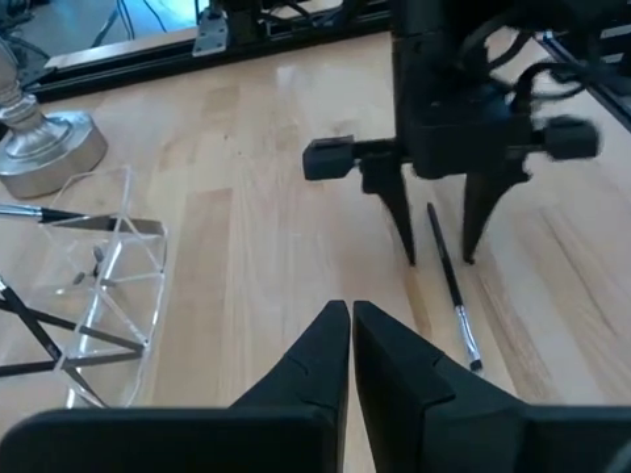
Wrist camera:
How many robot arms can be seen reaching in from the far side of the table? There is one robot arm reaching in from the far side.
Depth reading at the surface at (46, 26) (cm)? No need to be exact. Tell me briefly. It's 345 cm away.
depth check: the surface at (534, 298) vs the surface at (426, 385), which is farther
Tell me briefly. The surface at (534, 298) is the farther one.
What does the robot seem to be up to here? It seems to be picking up or putting down a thin, dark, brush-like stick on the table.
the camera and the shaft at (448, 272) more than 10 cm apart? yes
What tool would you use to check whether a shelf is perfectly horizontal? A spirit level
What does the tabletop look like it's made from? The tabletop seems to be made of light-coloured wood.
